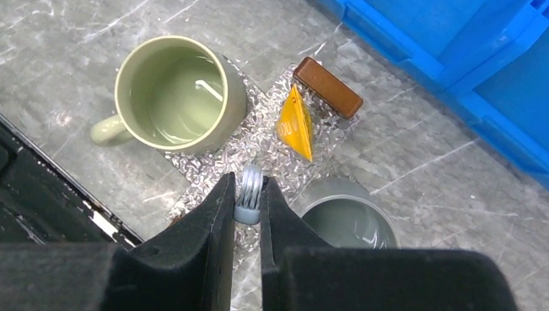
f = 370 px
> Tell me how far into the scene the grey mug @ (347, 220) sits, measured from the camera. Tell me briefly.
I'd say 369 mm.
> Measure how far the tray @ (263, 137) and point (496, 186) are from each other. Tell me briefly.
Straight line: 236 mm.
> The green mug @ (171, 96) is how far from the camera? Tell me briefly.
It's about 361 mm away.
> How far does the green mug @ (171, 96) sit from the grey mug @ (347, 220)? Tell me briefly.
Just about 214 mm.
